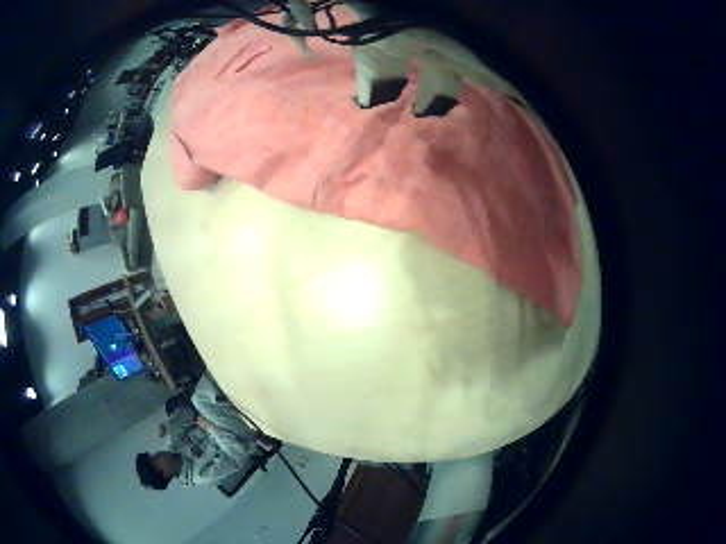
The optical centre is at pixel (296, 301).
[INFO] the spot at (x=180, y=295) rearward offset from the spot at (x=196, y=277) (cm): 6.4
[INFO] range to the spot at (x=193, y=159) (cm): 10.0
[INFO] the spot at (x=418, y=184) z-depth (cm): 6.1
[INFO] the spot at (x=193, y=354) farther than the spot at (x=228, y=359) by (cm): 103.4
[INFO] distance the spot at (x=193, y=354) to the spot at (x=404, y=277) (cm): 159.6
